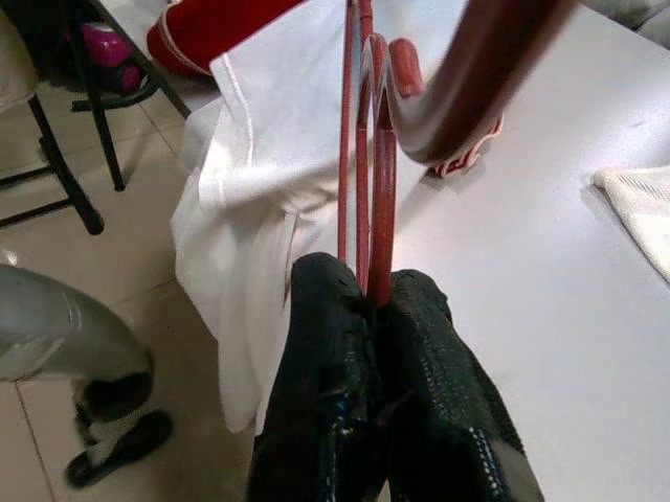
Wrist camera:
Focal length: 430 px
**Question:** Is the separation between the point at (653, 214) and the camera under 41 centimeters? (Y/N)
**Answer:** Y

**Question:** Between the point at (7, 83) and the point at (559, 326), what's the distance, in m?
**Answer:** 0.935 meters

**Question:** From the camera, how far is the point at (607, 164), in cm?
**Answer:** 35.7 centimeters

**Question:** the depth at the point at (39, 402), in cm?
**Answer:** 77.6 centimeters

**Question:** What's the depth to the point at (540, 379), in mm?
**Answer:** 221 millimeters

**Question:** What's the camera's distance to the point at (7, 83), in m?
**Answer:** 0.747 meters

